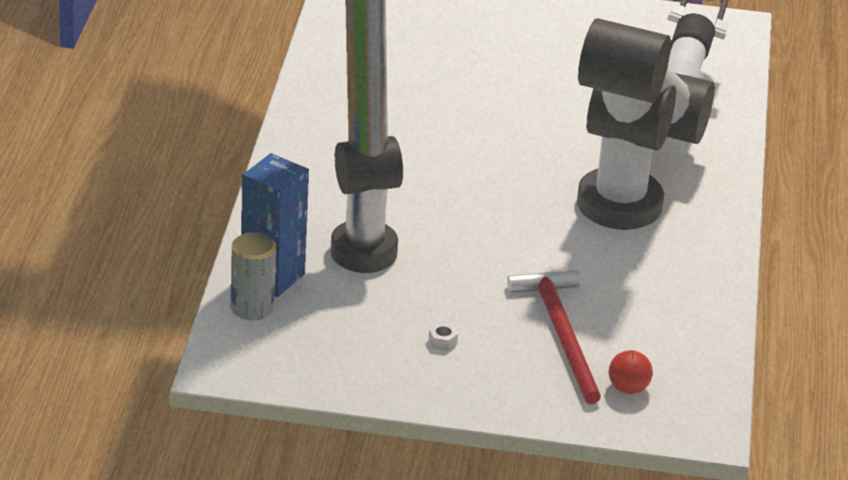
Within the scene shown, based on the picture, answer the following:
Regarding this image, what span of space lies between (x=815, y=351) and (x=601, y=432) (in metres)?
1.758

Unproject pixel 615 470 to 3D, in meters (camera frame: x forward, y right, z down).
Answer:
(5.022, 0.374, 0.451)

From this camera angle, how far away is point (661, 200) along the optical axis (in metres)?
4.132

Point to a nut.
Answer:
[443,336]

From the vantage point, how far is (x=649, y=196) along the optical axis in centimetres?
413.5

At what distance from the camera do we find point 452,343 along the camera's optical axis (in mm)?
3837

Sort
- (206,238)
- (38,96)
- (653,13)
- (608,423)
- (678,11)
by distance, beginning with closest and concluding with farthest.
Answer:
1. (608,423)
2. (678,11)
3. (653,13)
4. (206,238)
5. (38,96)

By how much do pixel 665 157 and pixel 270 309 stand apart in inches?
31.50

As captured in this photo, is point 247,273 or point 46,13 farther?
point 46,13

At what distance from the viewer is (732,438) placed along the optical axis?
146.01 inches

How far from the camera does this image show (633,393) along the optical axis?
3.761 metres

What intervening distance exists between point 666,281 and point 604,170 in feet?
0.716

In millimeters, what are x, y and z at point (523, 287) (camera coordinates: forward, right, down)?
(3951, 153, 73)

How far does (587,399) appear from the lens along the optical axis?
147.40 inches

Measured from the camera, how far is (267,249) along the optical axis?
3.810 meters

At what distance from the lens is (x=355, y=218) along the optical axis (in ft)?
12.953

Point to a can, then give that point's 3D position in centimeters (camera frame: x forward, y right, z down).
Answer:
[253, 276], at (381.5, -25.3, 5.4)

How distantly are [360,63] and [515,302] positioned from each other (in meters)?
0.445

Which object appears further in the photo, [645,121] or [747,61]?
[747,61]
